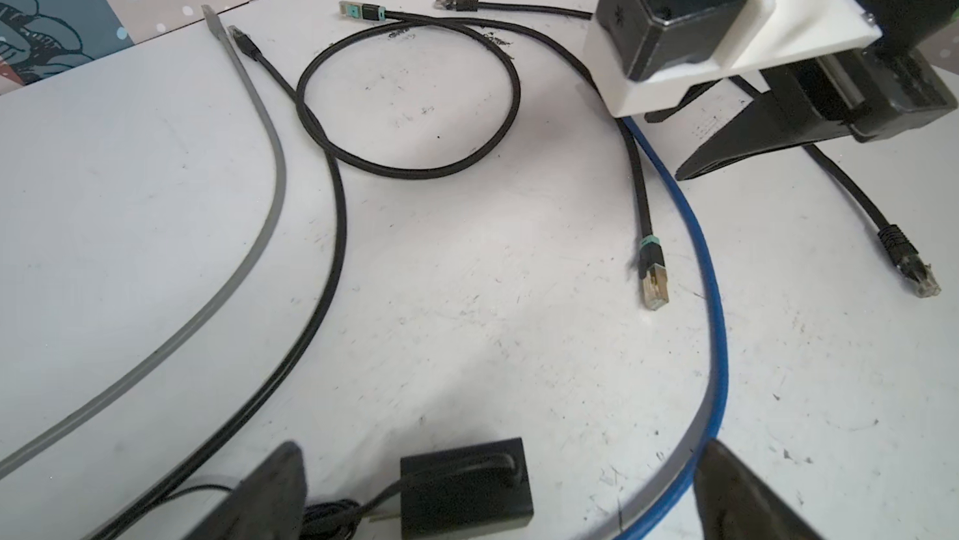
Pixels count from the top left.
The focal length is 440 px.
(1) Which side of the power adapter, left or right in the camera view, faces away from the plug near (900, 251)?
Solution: left
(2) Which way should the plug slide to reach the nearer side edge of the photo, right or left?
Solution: right
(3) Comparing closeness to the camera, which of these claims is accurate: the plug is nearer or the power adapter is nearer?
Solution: the power adapter is nearer
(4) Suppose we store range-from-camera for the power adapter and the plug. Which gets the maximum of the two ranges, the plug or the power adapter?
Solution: the plug
